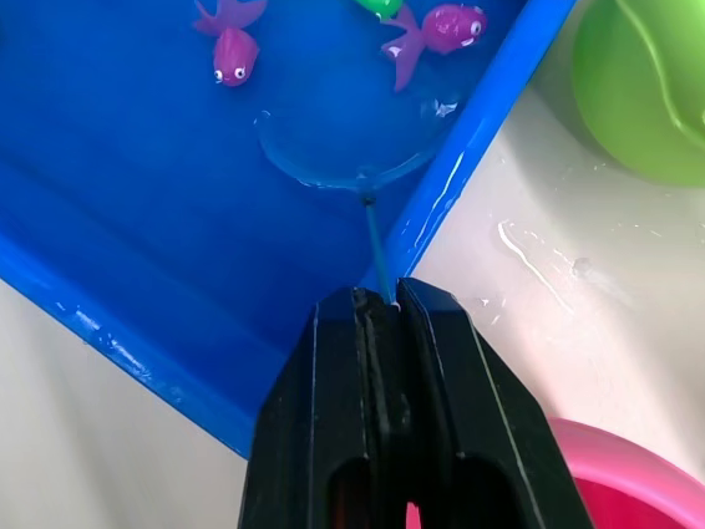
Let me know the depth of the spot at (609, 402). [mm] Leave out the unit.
182
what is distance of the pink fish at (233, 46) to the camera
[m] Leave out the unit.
0.185
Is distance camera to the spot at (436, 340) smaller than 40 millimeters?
no
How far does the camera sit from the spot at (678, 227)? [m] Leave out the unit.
0.180
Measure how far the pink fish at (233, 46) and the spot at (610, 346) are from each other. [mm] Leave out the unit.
183
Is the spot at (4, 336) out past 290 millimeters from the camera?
no
